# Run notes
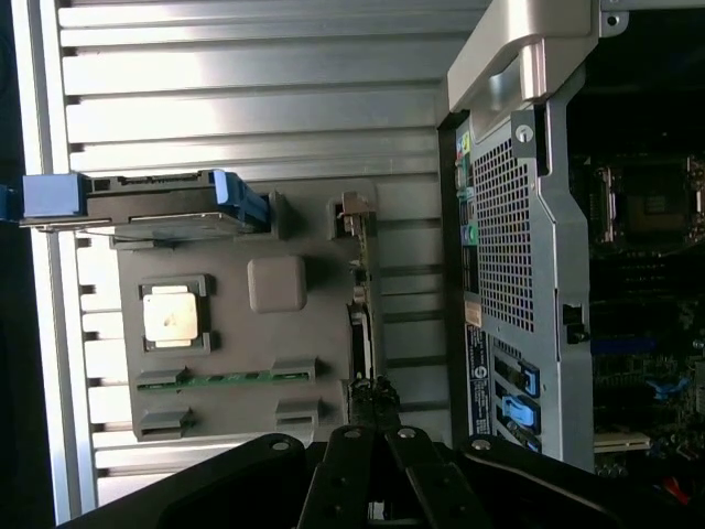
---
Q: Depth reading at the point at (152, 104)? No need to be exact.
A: 36 cm.
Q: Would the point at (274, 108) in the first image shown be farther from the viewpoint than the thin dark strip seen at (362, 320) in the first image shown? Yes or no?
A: Yes.
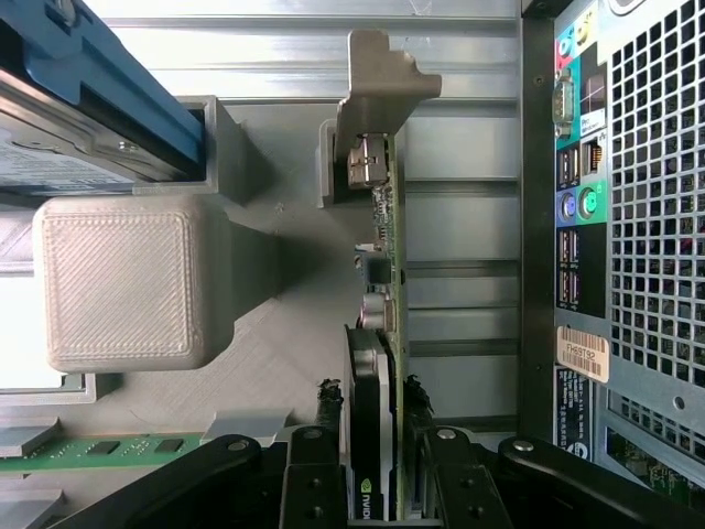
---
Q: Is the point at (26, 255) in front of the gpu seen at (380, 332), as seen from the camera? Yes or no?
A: No.
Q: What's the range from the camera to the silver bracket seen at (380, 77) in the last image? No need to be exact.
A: 9 cm.
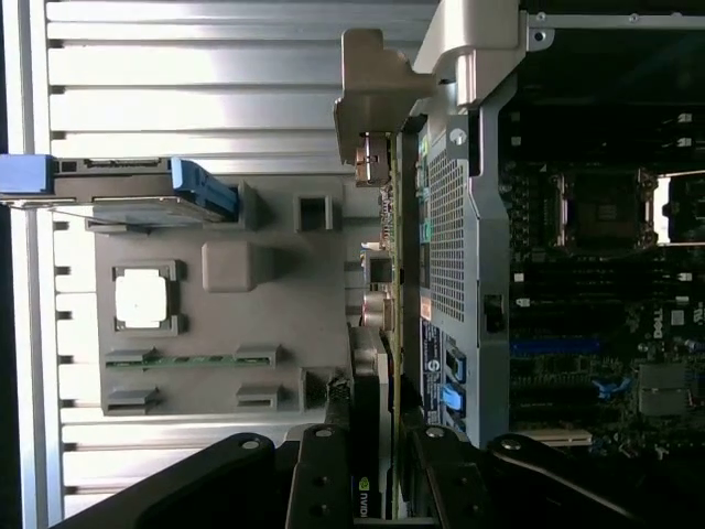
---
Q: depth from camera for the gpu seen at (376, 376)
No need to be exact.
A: 13 cm.
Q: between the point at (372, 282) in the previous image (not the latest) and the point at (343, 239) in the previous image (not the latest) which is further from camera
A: The point at (343, 239) in the previous image (not the latest).
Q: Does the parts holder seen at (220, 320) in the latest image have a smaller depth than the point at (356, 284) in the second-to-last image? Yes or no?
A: No.
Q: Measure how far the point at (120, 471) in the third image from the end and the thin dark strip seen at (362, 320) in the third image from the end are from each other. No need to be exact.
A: 27 cm.
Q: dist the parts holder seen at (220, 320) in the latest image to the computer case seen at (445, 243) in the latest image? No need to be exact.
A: 21 cm.
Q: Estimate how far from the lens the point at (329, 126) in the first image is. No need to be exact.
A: 37 cm.
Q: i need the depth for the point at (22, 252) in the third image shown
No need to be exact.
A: 38 cm.
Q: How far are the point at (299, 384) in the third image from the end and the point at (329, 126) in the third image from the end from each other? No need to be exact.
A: 22 cm.
